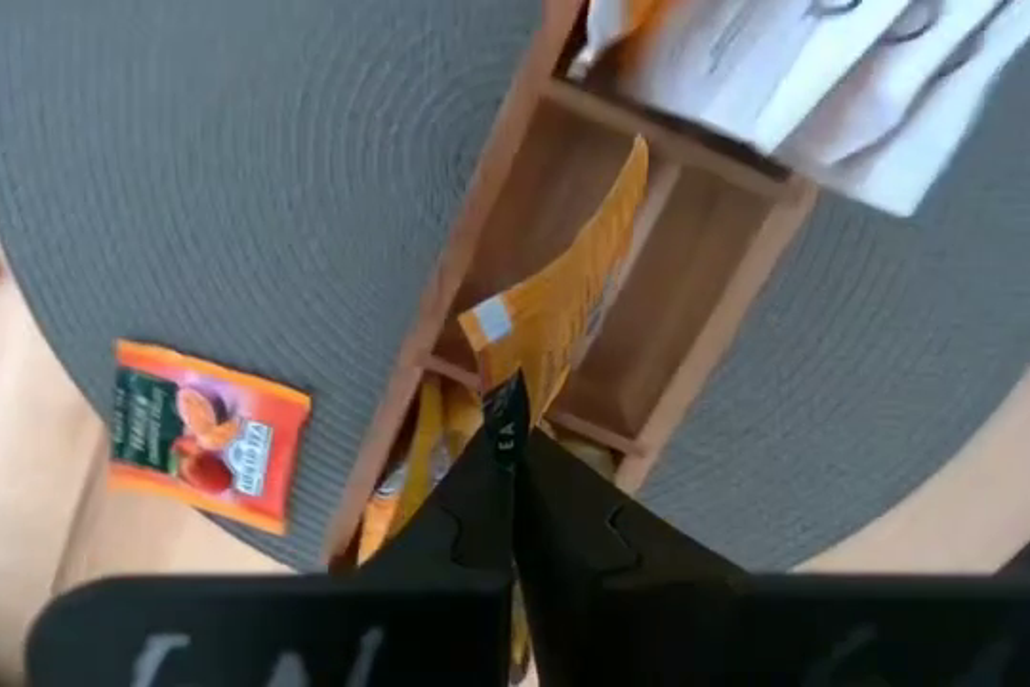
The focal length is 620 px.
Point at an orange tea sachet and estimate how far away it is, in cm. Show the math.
Position in the image: (206, 426)
Opposite edges: (115, 410), (292, 463)
Size in pixels = √((292 − 115)² + (463 − 410)²) = 185 px
Physical size ≈ 7.4 cm
Distance from the camera = focal length × physical size / size in pixels = 620 × 7.4 / 185 = 24.8 cm
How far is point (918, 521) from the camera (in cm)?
22.8
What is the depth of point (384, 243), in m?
0.21
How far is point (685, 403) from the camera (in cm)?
17.0
